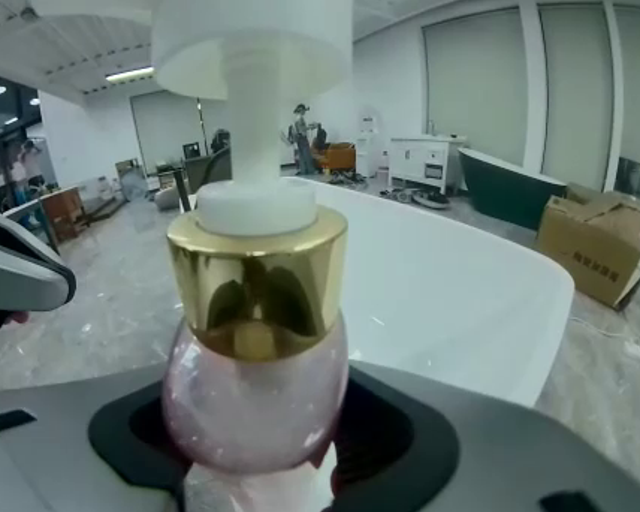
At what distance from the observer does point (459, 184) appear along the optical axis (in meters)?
3.105

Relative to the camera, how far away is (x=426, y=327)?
2.436ft

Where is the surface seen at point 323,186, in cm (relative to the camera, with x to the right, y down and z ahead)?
(2.6, -36.7, 117.0)

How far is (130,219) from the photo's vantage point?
111.75 inches

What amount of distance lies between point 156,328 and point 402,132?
14.250 ft

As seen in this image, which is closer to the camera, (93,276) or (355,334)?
(355,334)

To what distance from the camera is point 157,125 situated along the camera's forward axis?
4226 millimetres

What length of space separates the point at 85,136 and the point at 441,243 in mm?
7173

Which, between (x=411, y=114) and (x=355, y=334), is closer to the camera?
(x=355, y=334)

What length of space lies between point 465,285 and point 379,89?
172.19 inches

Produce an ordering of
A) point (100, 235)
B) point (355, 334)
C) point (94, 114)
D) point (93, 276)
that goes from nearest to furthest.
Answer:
point (355, 334) < point (93, 276) < point (100, 235) < point (94, 114)

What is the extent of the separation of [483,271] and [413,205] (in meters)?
2.334

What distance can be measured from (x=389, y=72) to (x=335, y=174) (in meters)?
2.143

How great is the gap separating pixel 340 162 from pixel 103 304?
4688 millimetres

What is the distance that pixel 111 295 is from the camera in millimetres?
1223

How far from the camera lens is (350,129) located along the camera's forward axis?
4.569 meters

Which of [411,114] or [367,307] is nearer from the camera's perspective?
[367,307]

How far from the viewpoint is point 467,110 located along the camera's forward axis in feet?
8.776

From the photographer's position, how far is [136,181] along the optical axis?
419.3cm

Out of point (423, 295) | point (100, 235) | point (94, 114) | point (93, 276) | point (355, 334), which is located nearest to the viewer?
point (423, 295)

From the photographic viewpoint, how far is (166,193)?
3000 mm

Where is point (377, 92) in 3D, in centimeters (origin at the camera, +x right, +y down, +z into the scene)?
(117.9, -300.5, 366.1)

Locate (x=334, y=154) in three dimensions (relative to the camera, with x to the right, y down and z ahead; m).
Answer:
(0.347, -2.124, 4.560)
